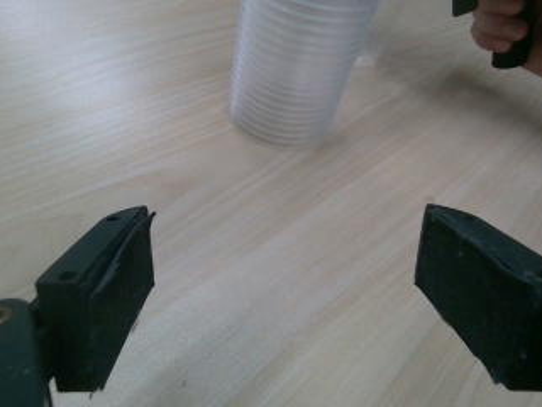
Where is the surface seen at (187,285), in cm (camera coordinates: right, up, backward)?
(-3.8, -3.7, -16.3)

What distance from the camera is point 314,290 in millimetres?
175

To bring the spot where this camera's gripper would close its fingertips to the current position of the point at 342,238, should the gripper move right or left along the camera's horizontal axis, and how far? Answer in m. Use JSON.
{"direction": "right", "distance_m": 0.035}

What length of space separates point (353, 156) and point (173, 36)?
0.176 m

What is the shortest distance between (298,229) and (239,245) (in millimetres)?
34

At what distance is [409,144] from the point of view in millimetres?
263

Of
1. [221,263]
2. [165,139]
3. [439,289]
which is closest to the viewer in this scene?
[439,289]

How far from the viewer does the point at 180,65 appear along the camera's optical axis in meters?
0.269

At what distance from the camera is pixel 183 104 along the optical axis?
241 millimetres

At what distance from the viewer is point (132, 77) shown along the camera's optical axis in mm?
249

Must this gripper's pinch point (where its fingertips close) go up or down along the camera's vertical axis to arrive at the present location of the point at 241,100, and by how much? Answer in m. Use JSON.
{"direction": "up", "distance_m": 0.069}

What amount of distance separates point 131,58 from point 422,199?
22.3 centimetres

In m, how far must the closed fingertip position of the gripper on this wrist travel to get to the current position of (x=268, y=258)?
0.070

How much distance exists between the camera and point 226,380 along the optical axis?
5.59 inches

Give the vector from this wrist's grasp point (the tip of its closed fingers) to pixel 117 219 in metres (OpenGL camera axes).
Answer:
(-0.040, 0.004, 0.027)

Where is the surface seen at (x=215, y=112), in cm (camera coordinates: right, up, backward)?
(-3.7, 6.0, -24.2)

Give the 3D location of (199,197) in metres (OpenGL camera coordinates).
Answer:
(-0.039, 0.003, -0.195)

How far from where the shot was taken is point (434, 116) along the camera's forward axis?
0.967 feet

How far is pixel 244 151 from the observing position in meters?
0.225

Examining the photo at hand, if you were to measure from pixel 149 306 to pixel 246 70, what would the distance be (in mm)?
135

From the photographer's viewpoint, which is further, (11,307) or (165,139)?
(165,139)

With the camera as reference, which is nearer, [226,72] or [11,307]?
[11,307]

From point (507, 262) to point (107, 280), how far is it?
77 millimetres

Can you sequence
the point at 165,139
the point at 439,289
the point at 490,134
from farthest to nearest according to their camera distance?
the point at 490,134 > the point at 165,139 > the point at 439,289

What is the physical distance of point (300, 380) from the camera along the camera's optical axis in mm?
148

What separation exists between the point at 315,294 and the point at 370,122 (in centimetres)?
14.8

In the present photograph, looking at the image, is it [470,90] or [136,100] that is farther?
[470,90]
